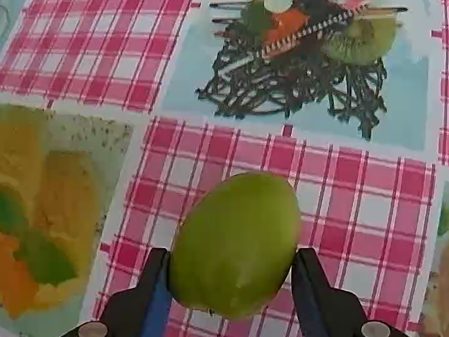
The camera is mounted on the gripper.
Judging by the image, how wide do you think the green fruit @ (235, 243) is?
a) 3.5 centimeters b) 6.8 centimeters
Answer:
a
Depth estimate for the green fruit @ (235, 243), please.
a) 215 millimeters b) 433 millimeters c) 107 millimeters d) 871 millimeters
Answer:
c
